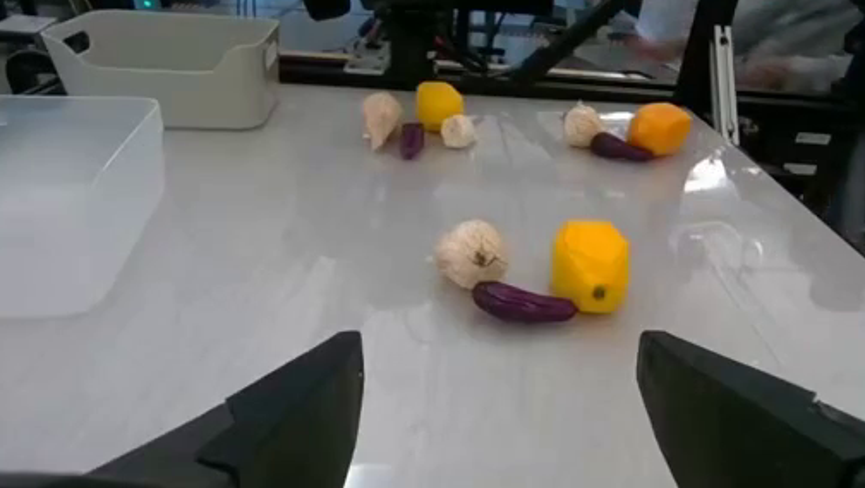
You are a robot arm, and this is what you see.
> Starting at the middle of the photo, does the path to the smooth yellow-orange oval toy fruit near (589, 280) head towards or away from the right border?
towards
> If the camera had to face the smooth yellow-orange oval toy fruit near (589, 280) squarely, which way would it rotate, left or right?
right
